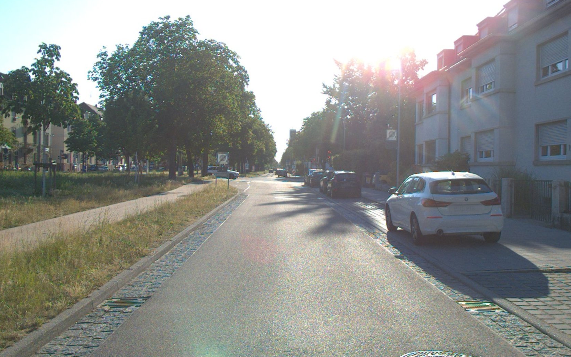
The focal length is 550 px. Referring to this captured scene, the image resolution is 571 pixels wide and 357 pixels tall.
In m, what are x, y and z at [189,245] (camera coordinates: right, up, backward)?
(-1.87, -1.25, -10.87)

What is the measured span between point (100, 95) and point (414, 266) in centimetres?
3454

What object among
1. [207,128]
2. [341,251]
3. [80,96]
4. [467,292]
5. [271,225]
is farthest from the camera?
[207,128]

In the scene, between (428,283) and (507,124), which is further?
(507,124)

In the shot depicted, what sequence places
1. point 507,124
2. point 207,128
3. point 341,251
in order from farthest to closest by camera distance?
point 207,128 > point 507,124 > point 341,251

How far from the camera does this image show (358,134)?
64.3 m

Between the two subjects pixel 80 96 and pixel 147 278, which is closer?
pixel 147 278

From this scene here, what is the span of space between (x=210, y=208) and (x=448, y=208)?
9.49 meters

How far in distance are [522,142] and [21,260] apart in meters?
21.2

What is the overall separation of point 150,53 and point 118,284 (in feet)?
110

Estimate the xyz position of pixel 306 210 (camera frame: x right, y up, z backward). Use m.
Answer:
(0.75, -1.09, -19.61)

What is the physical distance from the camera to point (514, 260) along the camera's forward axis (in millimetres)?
9250

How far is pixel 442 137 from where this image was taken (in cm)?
3306

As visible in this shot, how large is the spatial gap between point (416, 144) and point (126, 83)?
70.5 ft

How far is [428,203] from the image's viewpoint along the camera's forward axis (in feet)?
36.7

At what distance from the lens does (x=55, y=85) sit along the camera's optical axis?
19.4 meters

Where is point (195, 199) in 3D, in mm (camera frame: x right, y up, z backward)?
(-3306, -733, -20375)

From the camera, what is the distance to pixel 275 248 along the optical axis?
10.4 m

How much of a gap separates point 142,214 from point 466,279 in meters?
9.78

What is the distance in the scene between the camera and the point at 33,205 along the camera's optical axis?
1543cm

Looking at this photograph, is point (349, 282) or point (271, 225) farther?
point (271, 225)

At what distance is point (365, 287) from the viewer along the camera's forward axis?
7.22m

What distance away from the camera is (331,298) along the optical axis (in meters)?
6.58
